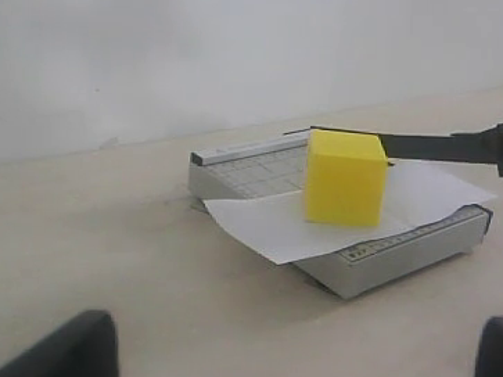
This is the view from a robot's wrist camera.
To end up at the blade, should the cube at column 345, row 176 be nudged left or right?
Right.
is a 10 centimetres opening between the fingers too small for the cube at column 345, row 176?
No.
